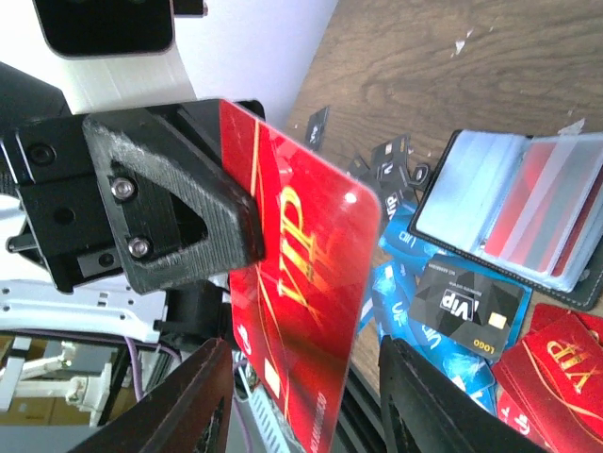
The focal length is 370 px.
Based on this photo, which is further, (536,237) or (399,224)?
(399,224)

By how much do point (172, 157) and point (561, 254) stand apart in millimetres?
227

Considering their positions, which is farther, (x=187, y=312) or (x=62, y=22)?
(x=187, y=312)

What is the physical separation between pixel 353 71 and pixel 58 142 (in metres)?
0.481

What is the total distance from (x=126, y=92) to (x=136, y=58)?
0.043ft

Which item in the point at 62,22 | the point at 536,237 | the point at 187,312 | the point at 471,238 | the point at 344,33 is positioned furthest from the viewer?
the point at 344,33

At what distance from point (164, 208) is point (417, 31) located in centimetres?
41.9

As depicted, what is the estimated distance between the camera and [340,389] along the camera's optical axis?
0.248ft

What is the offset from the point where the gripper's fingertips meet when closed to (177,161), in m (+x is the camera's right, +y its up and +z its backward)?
(-0.034, 0.052, -0.002)

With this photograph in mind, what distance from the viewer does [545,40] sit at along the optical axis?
0.948ft

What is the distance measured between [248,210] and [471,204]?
25.8 cm

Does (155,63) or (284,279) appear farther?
(155,63)

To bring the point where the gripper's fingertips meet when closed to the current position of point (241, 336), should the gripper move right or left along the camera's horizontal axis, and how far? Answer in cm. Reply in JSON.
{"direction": "left", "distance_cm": 2.1}

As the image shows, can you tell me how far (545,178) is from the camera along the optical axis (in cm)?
23.9

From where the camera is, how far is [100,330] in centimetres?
41.4

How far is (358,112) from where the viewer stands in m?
0.488

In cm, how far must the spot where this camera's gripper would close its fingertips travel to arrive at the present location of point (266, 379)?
2.6

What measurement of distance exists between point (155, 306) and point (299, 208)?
1.311ft

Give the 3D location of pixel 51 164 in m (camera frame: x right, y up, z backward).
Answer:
(-0.083, 0.021, -0.122)

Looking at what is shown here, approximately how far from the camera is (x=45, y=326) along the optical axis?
0.388 meters

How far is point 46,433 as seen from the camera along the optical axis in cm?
325.4

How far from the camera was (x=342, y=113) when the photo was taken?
1.712ft

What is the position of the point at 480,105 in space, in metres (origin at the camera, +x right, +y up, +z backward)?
(0.161, 0.108, -0.325)

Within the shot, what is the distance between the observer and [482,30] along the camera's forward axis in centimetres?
34.6

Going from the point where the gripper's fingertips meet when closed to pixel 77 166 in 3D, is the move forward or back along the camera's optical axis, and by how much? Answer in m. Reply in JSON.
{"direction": "forward", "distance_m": 0.031}

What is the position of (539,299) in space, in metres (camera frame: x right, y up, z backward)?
(0.158, -0.048, -0.240)

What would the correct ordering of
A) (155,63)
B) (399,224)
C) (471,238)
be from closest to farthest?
(155,63), (471,238), (399,224)
